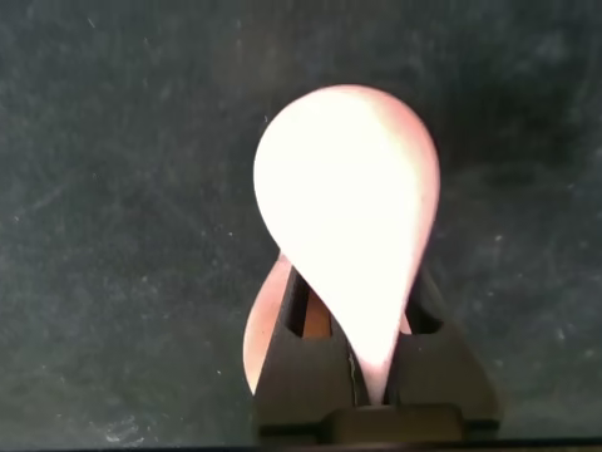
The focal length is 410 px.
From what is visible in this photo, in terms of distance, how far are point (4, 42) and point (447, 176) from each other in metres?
0.131

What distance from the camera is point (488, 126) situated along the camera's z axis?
117 millimetres

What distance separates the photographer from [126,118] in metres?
0.120

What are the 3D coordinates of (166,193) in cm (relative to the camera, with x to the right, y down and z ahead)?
(-4.3, -1.0, 13.1)

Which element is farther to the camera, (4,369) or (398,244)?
(4,369)

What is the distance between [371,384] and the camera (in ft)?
0.222

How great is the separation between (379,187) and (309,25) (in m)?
0.055

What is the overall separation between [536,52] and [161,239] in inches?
4.98

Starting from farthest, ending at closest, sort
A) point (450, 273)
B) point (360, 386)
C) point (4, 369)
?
point (4, 369) > point (450, 273) > point (360, 386)

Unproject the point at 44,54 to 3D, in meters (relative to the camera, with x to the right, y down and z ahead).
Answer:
(-0.070, -0.047, 0.112)

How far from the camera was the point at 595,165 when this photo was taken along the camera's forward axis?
12.1 cm

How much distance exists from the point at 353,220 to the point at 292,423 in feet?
0.118

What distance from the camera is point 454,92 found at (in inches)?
4.43

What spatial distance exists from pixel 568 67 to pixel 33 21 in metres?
0.145

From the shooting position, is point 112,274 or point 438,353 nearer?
point 438,353

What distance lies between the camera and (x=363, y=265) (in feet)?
0.239

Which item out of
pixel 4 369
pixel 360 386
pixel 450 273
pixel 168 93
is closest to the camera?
pixel 360 386

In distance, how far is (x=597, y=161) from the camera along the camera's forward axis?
120 mm

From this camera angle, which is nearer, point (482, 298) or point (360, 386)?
point (360, 386)

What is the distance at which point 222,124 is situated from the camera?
0.120m

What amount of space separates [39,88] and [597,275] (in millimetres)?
190

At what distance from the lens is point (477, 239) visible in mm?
134

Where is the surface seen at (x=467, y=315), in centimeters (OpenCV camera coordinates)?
(6.3, 3.4, 15.0)
